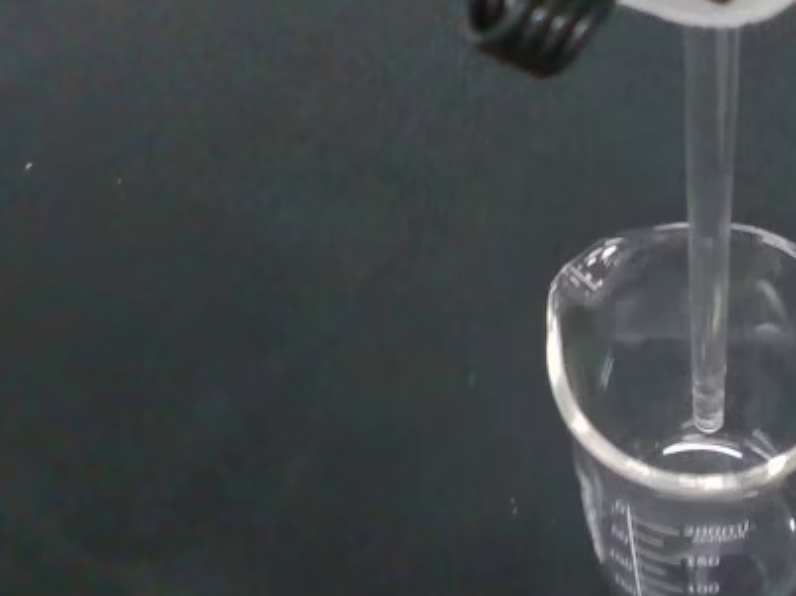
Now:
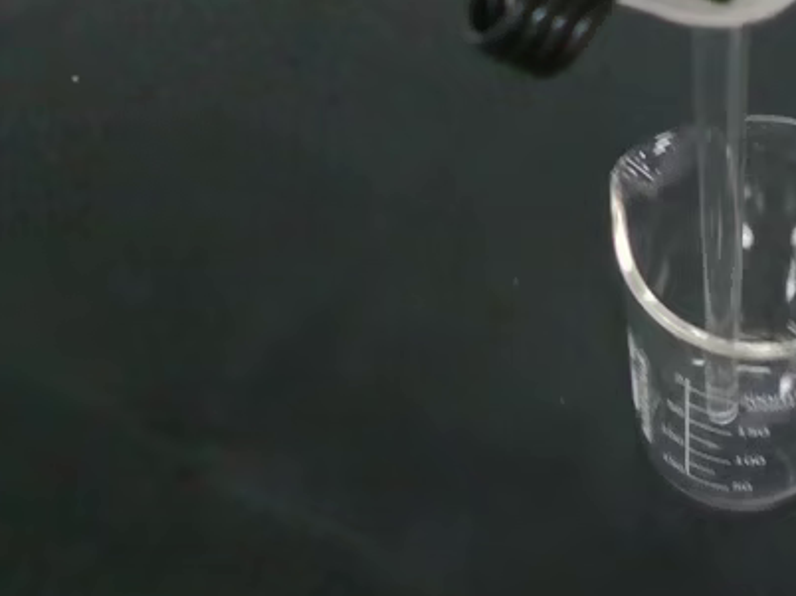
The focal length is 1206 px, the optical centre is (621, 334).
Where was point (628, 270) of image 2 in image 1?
[560, 391]
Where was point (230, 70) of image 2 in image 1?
[187, 154]
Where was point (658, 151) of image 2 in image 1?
[606, 257]
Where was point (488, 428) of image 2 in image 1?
[434, 540]
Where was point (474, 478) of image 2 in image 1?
[417, 595]
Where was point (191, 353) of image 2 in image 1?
[126, 456]
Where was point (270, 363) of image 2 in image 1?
[208, 467]
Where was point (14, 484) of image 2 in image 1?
out of view
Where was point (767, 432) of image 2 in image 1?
[718, 562]
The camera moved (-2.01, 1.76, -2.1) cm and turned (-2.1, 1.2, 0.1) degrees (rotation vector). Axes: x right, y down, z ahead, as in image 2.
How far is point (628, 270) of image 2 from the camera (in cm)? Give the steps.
In image 1: (560, 391)
Lens distortion: small
With the camera's turn undone = (560, 391) rotated by (2.1, -1.2, -0.1) degrees = (535, 347)
Disparity in x = 535 - 628 = -93 px
Pixels from centre = 535 - 621 = -86 px
Depth = (focal length * move right - pixels from centre * move ahead) / disparity = (1206 * (-2.01) - (-86) * (-2.1)) / (-93) = (-2424.06 - 180.6) / (-93) = -2604.66 / (-93) = 28.0 cm
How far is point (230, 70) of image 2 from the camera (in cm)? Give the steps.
In image 1: (187, 154)
Lens distortion: small
With the camera's turn undone = (187, 154) rotated by (2.1, -1.2, -0.1) degrees = (155, 108)
Disparity in x = 155 - 230 = -75 px
Pixels from centre = 155 - 621 = -466 px
Depth = (focal length * move right - pixels from centre * move ahead) / disparity = (1206 * (-2.01) - (-466) * (-2.1)) / (-75) = (-2424.06 - 978.6) / (-75) = -3402.66 / (-75) = 45.4 cm
